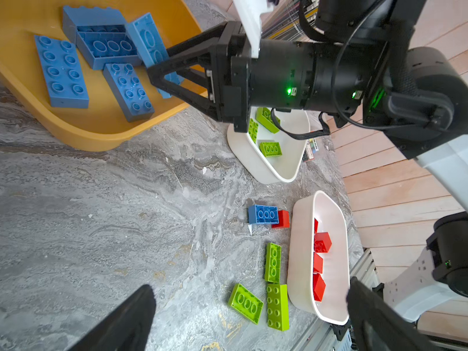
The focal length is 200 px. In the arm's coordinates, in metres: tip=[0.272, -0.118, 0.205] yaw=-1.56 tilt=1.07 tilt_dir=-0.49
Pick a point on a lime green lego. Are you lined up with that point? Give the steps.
Lime green lego: at (245, 302)
Where the gripper would land if lowered vertically: (136, 282)
Error right in the picture ≈ 0.160 m
Error up in the picture ≈ -0.032 m
Picture right, in the arm's axes = (cos(yaw), sin(yaw)) = (cos(-1.56), sin(-1.56)) = (0.011, -1.000)
Picture up, in the arm's axes = (-sin(yaw), cos(yaw)) = (1.000, 0.011)
Move = error right · picture right + error up · picture up = 0.160 · (0.011, -1.000) + (-0.032) · (1.000, 0.011) = (-0.030, -0.160) m
New position = tip + move = (0.272, -0.118) + (-0.030, -0.160) = (0.242, -0.278) m
Length of the move = √((-0.030)² + (-0.160)²) = 0.163 m
Lined up (within 0.02 m)? 0.163 ≥ 0.02, so no
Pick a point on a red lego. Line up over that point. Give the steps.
Red lego: at (319, 285)
Where the gripper would land if lowered vertically: (136, 282)
Error right in the picture ≈ 0.353 m
Error up in the picture ≈ -0.017 m
Picture right, in the arm's axes = (cos(yaw), sin(yaw)) = (cos(-1.56), sin(-1.56)) = (0.011, -1.000)
Picture up, in the arm's axes = (-sin(yaw), cos(yaw)) = (1.000, 0.011)
Move = error right · picture right + error up · picture up = 0.353 · (0.011, -1.000) + (-0.017) · (1.000, 0.011) = (-0.013, -0.353) m
New position = tip + move = (0.272, -0.118) + (-0.013, -0.353) = (0.259, -0.471) m
Length of the move = √((-0.013)² + (-0.353)²) = 0.353 m
Lined up before moving (within 0.02 m)? 0.353 ≥ 0.02, so no
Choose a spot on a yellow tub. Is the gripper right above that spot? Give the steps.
Yellow tub: at (25, 15)
Where the gripper would land if lowered vertically: (136, 282)
Error right in the picture ≈ -0.160 m
Error up in the picture ≈ 0.238 m
Picture right, in the arm's axes = (cos(yaw), sin(yaw)) = (cos(-1.56), sin(-1.56)) = (0.011, -1.000)
Picture up, in the arm's axes = (-sin(yaw), cos(yaw)) = (1.000, 0.011)
Move = error right · picture right + error up · picture up = -0.160 · (0.011, -1.000) + 0.238 · (1.000, 0.011) = (0.236, 0.163) m
New position = tip + move = (0.272, -0.118) + (0.236, 0.163) = (0.508, 0.045) m
Length of the move = √(0.236² + 0.163²) = 0.287 m
Lined up (within 0.02 m)? 0.287 ≥ 0.02, so no
